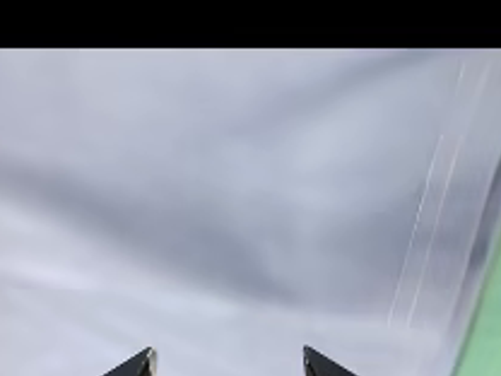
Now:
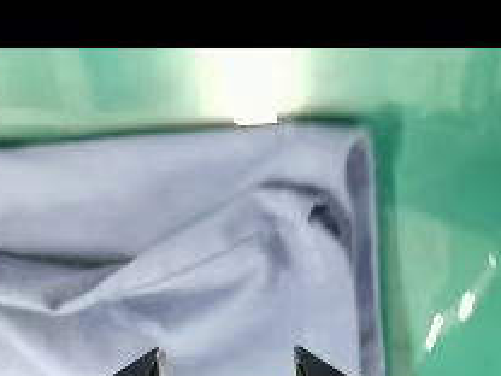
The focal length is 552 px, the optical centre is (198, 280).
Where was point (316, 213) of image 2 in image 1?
moved
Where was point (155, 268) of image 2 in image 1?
moved
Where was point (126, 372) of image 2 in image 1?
on the gripper
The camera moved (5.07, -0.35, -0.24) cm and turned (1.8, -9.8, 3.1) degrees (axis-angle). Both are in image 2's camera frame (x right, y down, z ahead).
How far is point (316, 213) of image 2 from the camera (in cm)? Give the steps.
In image 1: it moved, so can't triangulate
Depth by eye ≈ 24.1 cm
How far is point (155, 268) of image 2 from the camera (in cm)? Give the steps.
In image 1: it moved, so can't triangulate
Depth by eye ≈ 27.9 cm
